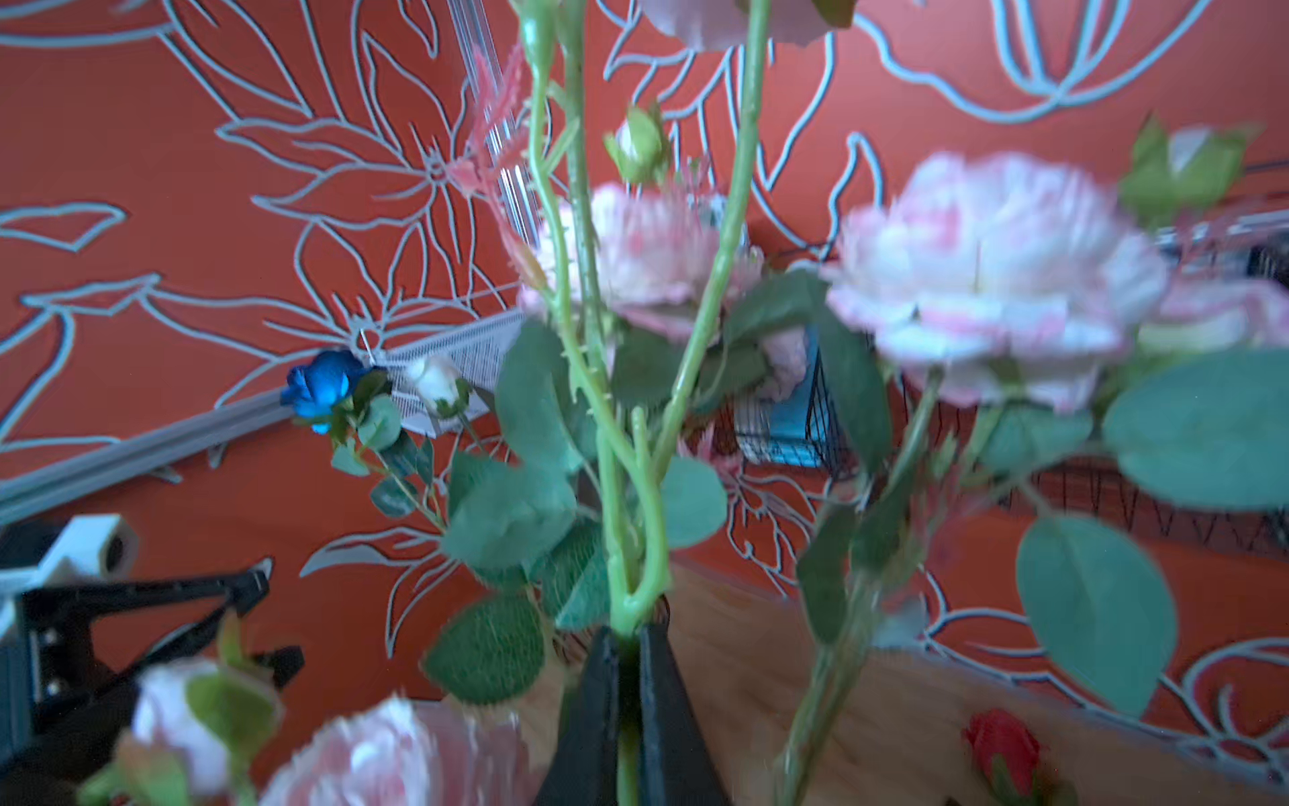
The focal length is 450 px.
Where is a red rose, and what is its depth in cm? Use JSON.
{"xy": [1004, 745], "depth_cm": 36.8}
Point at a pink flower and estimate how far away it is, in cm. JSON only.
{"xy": [1000, 264], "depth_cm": 10.1}
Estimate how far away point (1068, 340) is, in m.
0.101
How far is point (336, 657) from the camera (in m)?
0.575
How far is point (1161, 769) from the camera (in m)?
0.367
